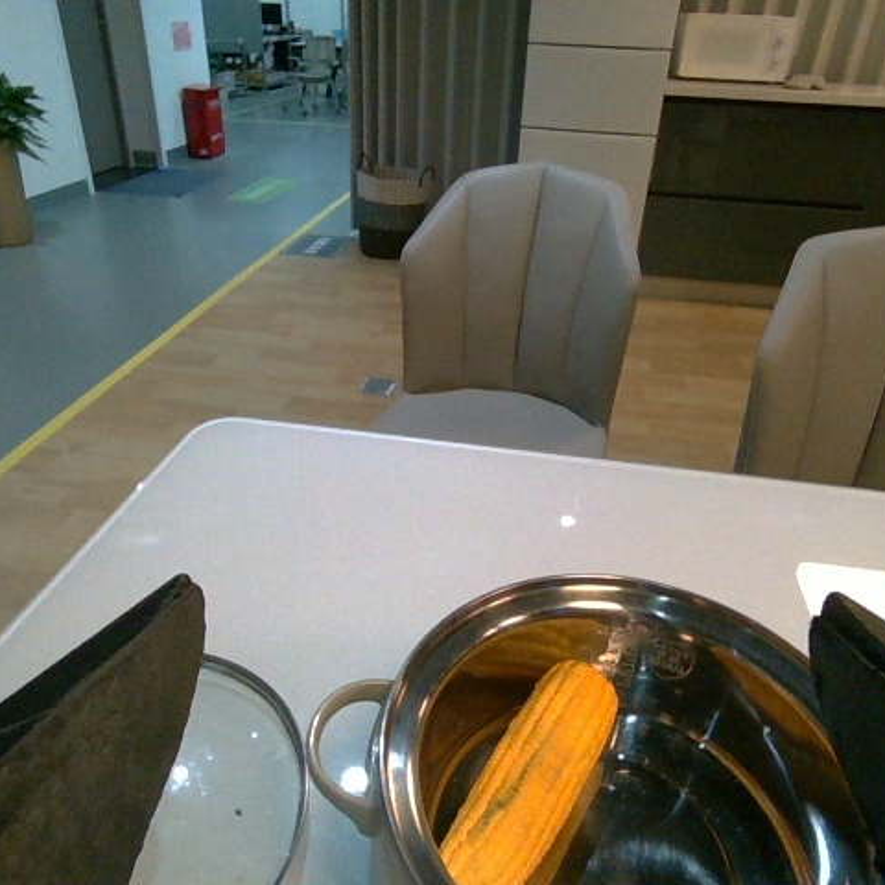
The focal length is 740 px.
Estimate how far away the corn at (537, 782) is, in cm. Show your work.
Actual size ≈ 4.7 cm
Edge pixels: (492, 756), (575, 805)
Size in the image = √((575 - 492)² + (805 - 756)²) = 96 px
Distance = focal length · actual size / size in the image = 740 · 4.7 / 96 = 36.2 cm
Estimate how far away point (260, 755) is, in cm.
47.4
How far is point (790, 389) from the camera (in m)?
1.11
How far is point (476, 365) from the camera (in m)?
1.62
